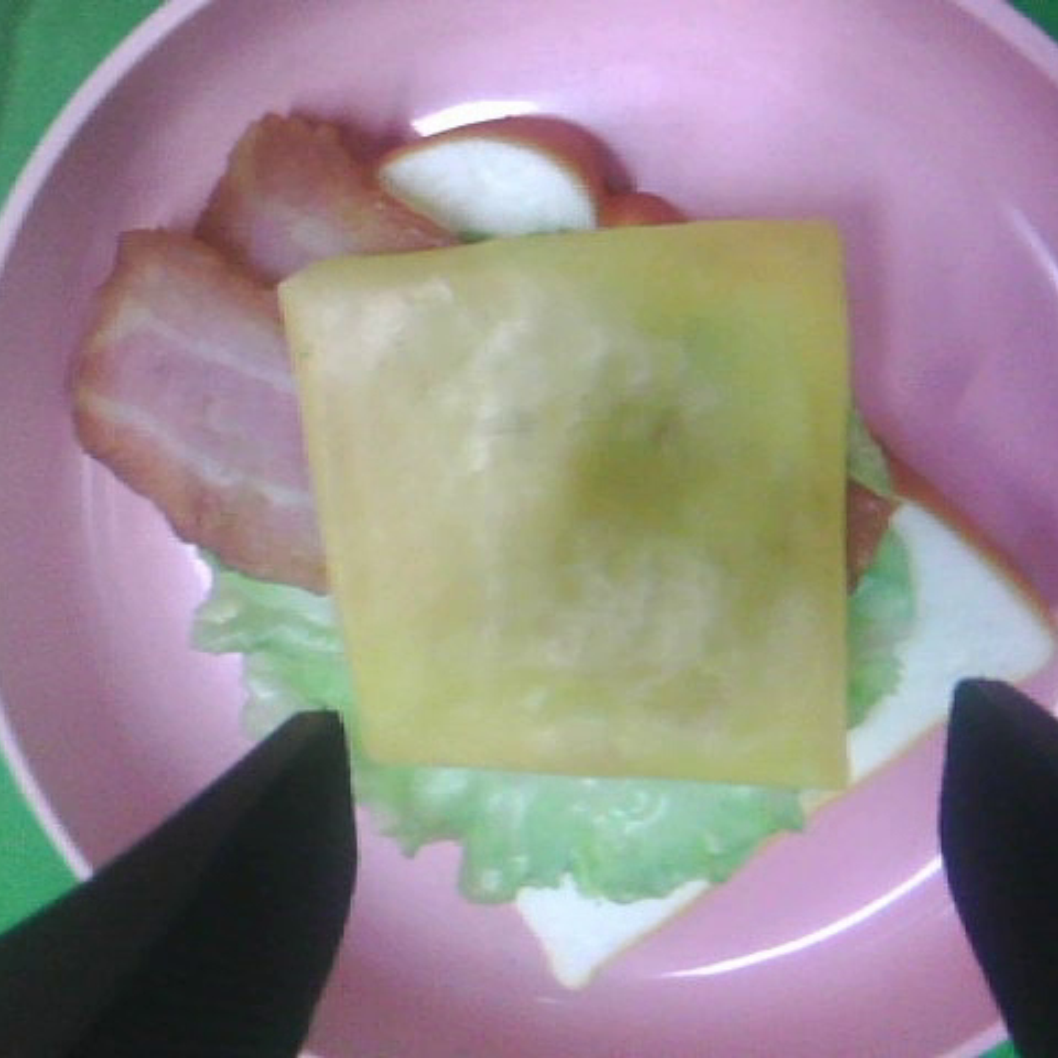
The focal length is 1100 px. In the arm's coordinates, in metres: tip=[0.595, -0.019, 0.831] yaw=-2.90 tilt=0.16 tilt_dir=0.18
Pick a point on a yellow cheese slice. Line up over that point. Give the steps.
Yellow cheese slice: pixel (571, 499)
Going straight down, the gripper lands at: (666, 602)
Offset right in the picture ~ -0.014 m
Offset up in the picture ~ 0.014 m
Picture right, in the arm's axes = (cos(yaw), sin(yaw)) = (cos(-2.90), sin(-2.90)) = (-0.971, -0.239)
Picture up, in the arm's axes = (-sin(yaw), cos(yaw)) = (0.239, -0.971)
Move = offset right * picture right + offset up * picture up = -0.014 * (-0.971, -0.239) + 0.014 * (0.239, -0.971) = (0.017, -0.010) m
Goal = tip + move = (0.595, -0.019) + (0.017, -0.010) = (0.612, -0.029) m
Distance to move = sqrt(0.017**2 + (-0.010)**2) = 0.01972 m
Lined up before moving (within 0.02 m)? 0.01972 < 0.02, so yes
